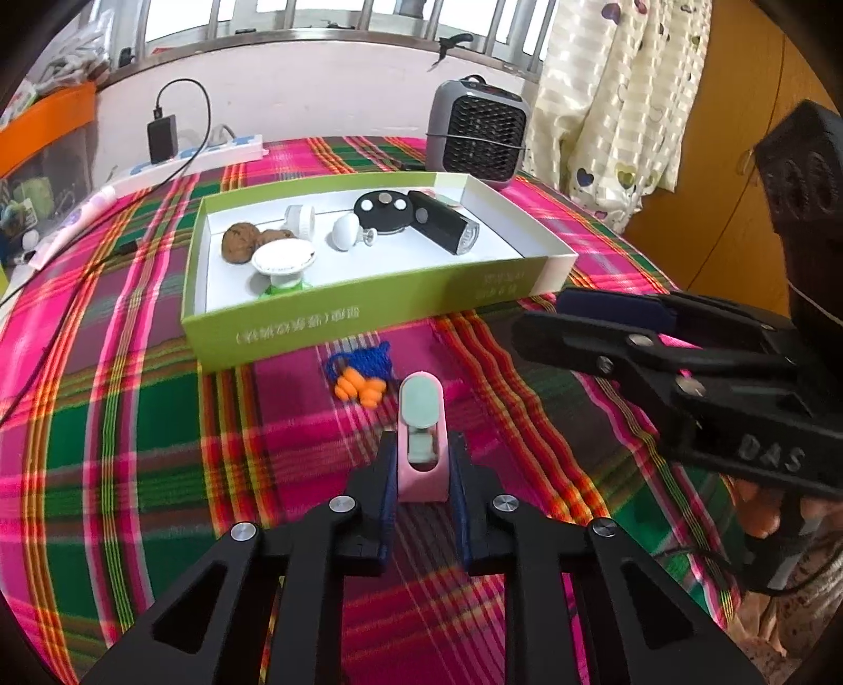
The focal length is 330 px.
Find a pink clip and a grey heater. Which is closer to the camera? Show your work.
Pink clip: pixel (417, 486), depth ≈ 10.2 cm
Grey heater: pixel (478, 122), depth ≈ 28.1 cm
Depths: 10.2 < 28.1
Answer: pink clip
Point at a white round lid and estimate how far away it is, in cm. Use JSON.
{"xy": [291, 255], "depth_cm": 14.5}
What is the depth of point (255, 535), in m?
0.061
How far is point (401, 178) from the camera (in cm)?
25.0
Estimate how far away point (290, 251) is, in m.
0.147
